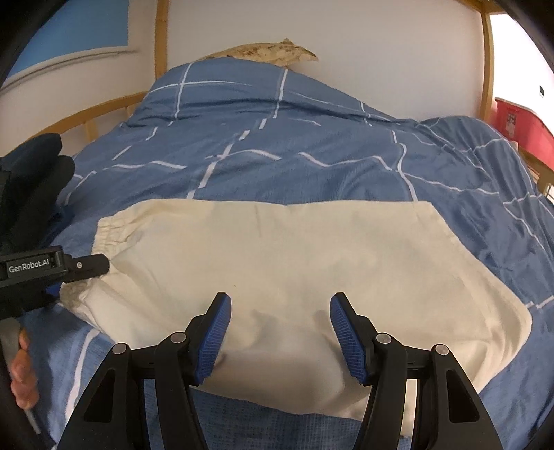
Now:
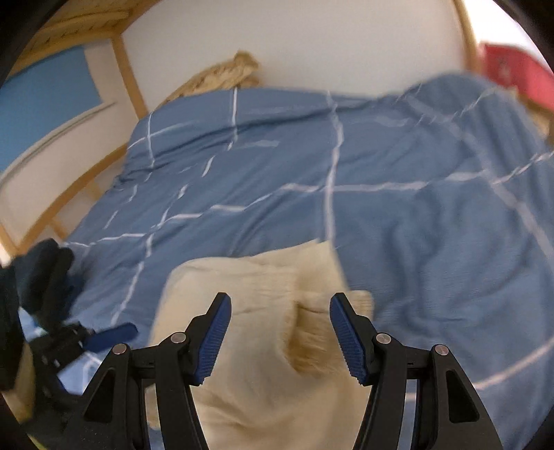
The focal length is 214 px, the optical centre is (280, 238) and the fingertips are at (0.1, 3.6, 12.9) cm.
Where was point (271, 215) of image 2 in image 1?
[365, 176]
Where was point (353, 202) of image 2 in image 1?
[424, 186]
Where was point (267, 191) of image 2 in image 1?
[352, 158]
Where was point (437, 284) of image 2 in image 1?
[494, 248]
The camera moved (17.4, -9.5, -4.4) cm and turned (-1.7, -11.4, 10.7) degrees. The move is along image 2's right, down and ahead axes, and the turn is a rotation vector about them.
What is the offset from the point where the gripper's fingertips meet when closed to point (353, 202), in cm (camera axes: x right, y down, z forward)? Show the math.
In image 1: (424, 186)
Lens distortion: too large to triangulate
Depth by eye ≈ 28.9 cm
Right of the camera ≈ 10.3 cm
Down from the camera ≈ -5.1 cm
Offset = (right, down, depth) - fingertips = (10.3, -5.1, 28.9) - (0.1, 3.6, 12.9) = (10.2, -8.7, 16.0) cm
If I closed now, would that point be between the fingertips? no
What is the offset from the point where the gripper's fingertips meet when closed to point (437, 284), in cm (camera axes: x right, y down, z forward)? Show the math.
In image 1: (494, 248)
Lens distortion: too large to triangulate
Depth by eye ≈ 16.2 cm
Right of the camera ≈ 15.1 cm
Down from the camera ≈ 4.4 cm
Offset = (right, down, depth) - fingertips = (15.1, 4.4, 16.2) - (0.1, 3.6, 12.9) = (15.0, 0.8, 3.3) cm
If I closed now, would that point be between the fingertips? no
